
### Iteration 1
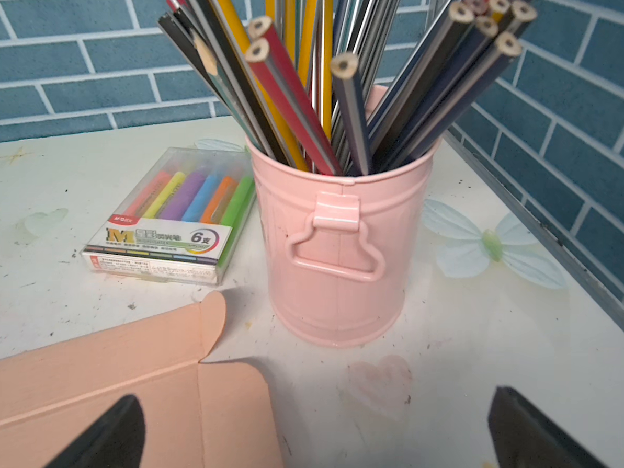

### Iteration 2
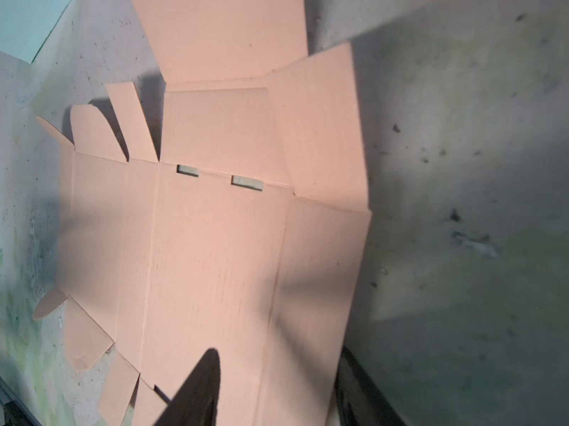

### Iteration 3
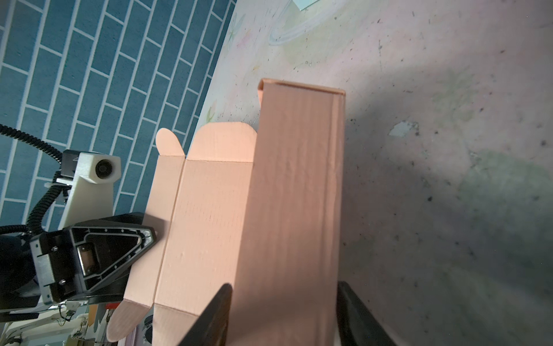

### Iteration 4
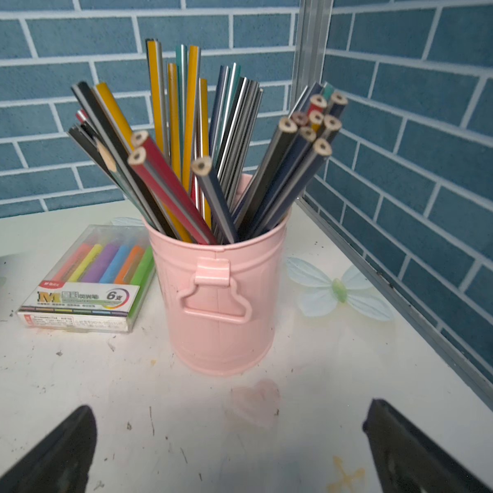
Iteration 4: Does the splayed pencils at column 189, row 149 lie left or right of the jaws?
Left.
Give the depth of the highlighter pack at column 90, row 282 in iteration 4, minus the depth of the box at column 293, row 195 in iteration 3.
18.8 centimetres.
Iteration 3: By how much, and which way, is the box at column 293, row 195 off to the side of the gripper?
0.6 centimetres to the right.
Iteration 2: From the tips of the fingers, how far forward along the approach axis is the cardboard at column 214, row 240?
About 4.8 centimetres.
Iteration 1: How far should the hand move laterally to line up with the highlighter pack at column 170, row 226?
10.3 centimetres to the left.
